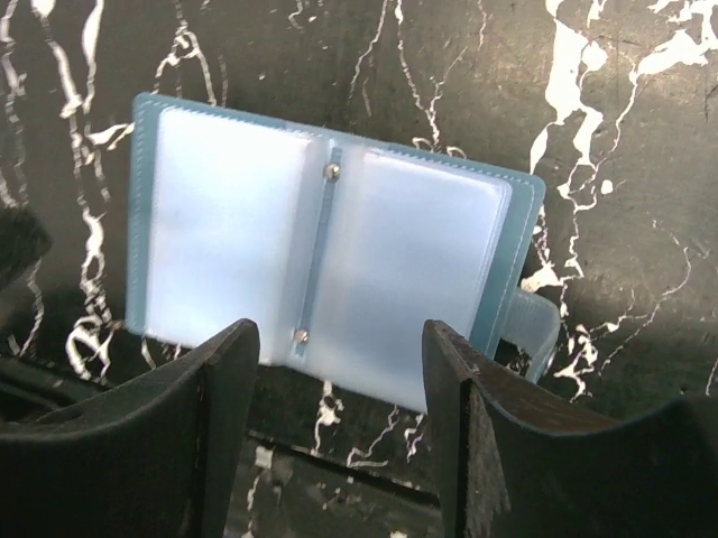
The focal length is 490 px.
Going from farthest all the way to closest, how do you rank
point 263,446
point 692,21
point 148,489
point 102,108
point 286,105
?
1. point 263,446
2. point 102,108
3. point 286,105
4. point 692,21
5. point 148,489

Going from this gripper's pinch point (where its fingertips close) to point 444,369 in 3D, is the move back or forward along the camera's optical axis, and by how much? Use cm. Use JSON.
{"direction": "back", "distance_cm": 3.9}

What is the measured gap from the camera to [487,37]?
16.8 cm

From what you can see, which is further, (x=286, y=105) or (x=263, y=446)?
(x=263, y=446)

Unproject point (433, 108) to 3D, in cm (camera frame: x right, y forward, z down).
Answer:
(2.7, 17.8, -5.9)

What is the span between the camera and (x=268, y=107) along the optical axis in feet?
0.64

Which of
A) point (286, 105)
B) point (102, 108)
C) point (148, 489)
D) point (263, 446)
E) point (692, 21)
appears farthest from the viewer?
point (263, 446)

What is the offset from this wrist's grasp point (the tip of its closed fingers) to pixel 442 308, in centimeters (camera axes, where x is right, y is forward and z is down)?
(3.9, 3.5, -0.4)

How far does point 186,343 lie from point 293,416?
6.0 cm

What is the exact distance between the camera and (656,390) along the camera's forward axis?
179mm

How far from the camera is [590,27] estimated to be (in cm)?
15.9

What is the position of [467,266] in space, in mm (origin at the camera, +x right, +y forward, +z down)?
(40, 178, -1)

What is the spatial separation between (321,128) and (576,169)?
9.5 cm

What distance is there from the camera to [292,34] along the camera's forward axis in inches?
7.33

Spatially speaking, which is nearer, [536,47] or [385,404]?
[536,47]

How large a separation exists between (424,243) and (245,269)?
0.237 feet

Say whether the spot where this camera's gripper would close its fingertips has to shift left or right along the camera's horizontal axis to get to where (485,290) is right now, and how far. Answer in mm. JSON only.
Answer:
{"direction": "right", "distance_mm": 53}

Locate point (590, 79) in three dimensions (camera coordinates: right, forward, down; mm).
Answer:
(78, 162, -64)

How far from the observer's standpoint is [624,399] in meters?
0.18

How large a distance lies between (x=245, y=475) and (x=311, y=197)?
15.2 centimetres

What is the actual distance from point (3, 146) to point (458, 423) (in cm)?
25.7

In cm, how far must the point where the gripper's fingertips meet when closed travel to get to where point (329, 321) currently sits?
5.0

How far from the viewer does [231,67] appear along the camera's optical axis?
0.644 ft

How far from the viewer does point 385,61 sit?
0.18 metres

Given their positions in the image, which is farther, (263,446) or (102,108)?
(263,446)

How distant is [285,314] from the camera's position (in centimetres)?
20.1

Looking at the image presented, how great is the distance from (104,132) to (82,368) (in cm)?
12.5
